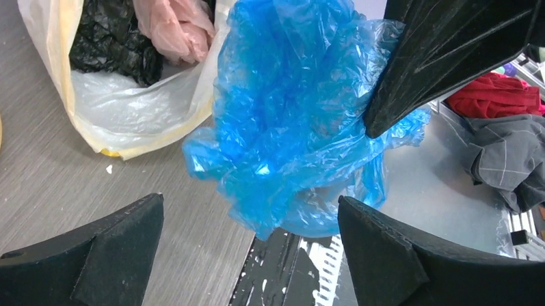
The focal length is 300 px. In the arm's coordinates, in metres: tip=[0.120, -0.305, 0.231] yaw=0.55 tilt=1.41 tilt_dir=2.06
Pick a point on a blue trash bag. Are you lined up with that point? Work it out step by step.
Blue trash bag: pixel (288, 153)
Spot straight below the gripper: (177, 274)
Gap right in the picture ≈ 0.017 m
Gap up in the picture ≈ 0.025 m
Picture right, in the arm's axes = (cos(yaw), sin(yaw)) = (cos(0.55), sin(0.55)) = (0.853, 0.523)
Picture up, in the arm's axes = (-sin(yaw), cos(yaw)) = (-0.523, 0.853)
Move = gap right × picture right + gap up × picture up = 0.017 × (0.853, 0.523) + 0.025 × (-0.523, 0.853) = (0.001, 0.030) m
New position = tip + move = (0.120, -0.305) + (0.001, 0.030) = (0.121, -0.275) m
Distance to move = √(0.001² + 0.030²) = 0.030 m
Lined up (within 0.02 m)? 0.030 ≥ 0.02, so no
